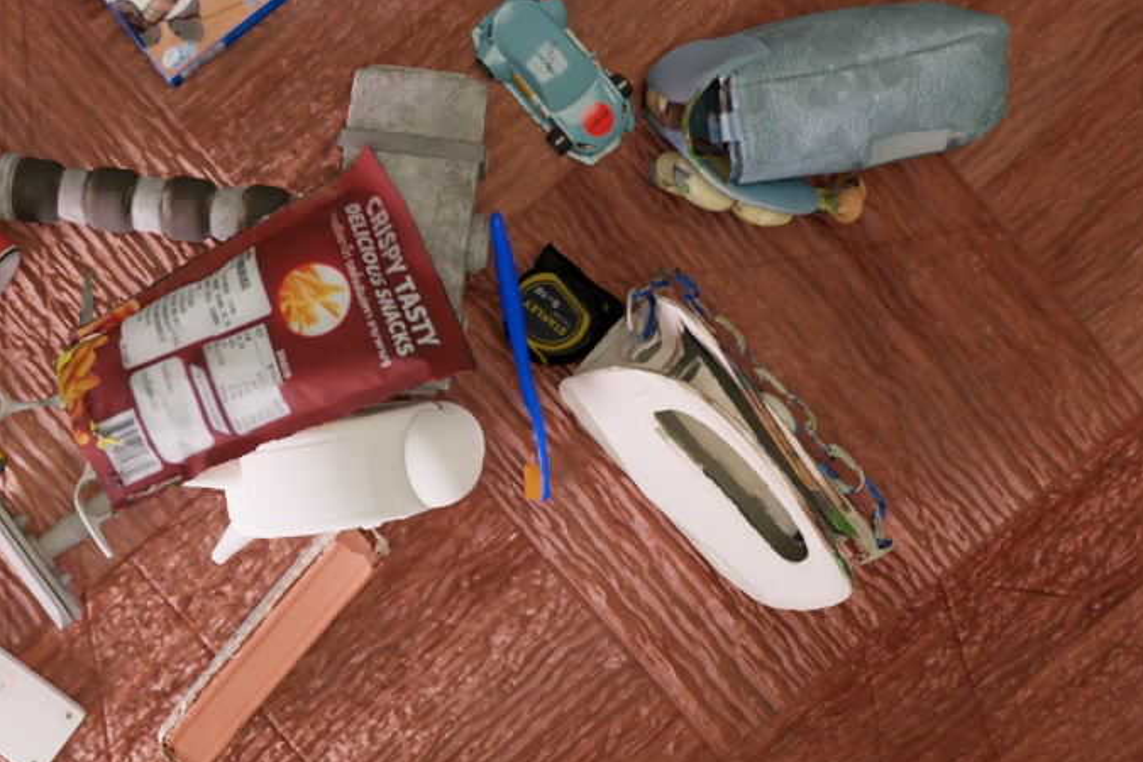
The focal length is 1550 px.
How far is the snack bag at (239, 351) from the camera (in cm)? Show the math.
Opposite edges: (66, 415), (427, 253)
Real size across the view ~ 20.7 cm
Apparent size = sqrt((427 - 66)**2 + (415 - 253)**2) = 396 px
Distance = focal length * real size / apparent size = 1550 * 20.7 / 396 = 81.0 cm
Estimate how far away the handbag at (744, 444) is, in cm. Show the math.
Opposite edges: (615, 325), (842, 604)
Real size across the view ~ 19.4 cm
Apparent size = sqrt((842 - 615)**2 + (604 - 325)**2) = 360 px
Distance = focal length * real size / apparent size = 1550 * 19.4 / 360 = 83.5 cm
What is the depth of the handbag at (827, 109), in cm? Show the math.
Opposite edges: (641, 113), (1011, 30)
Real size across the view ~ 21.1 cm
Apparent size = sqrt((1011 - 641)**2 + (113 - 30)**2) = 379 px
Distance = focal length * real size / apparent size = 1550 * 21.1 / 379 = 86.3 cm
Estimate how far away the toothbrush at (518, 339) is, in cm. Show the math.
Opposite edges: (500, 213), (542, 502)
Real size across the view ~ 16.8 cm
Apparent size = sqrt((542 - 500)**2 + (502 - 213)**2) = 292 px
Distance = focal length * real size / apparent size = 1550 * 16.8 / 292 = 89.2 cm
